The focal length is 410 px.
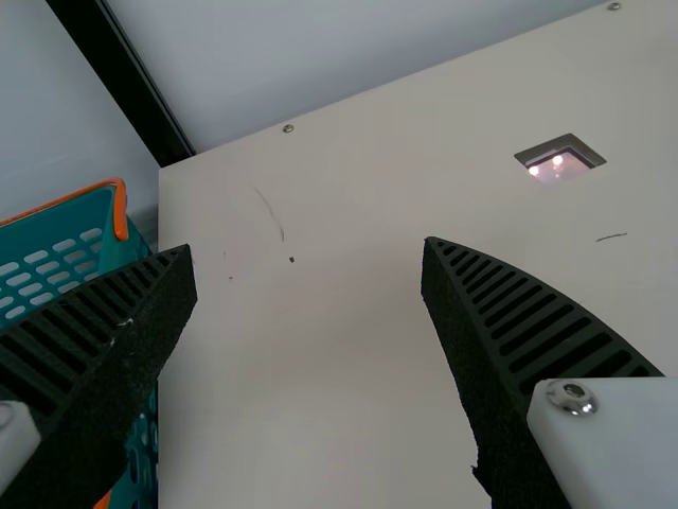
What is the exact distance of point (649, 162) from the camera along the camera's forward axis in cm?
35.3

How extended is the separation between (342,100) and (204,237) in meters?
0.244

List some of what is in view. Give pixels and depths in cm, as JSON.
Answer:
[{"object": "teal basket", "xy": [92, 212], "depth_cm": 44.1}]

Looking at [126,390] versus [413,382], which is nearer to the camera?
[126,390]

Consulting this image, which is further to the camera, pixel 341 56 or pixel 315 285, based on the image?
pixel 341 56

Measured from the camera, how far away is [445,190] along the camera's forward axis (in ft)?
1.263

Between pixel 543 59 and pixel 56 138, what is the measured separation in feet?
1.918

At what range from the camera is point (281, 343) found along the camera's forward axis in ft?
1.064

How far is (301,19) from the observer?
0.482 meters

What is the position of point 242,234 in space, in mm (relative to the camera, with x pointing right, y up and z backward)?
(-95, 13, -406)

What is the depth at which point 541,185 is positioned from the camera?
36.4 centimetres

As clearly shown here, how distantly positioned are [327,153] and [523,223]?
218 millimetres

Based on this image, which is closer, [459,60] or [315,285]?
[315,285]

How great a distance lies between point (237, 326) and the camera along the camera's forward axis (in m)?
0.343

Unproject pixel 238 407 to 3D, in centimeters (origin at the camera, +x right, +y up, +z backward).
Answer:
(-7.3, -11.6, -29.9)

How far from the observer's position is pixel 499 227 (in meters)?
0.346

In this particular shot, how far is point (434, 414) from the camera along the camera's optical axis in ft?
0.876

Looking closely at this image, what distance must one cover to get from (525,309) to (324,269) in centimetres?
27.2
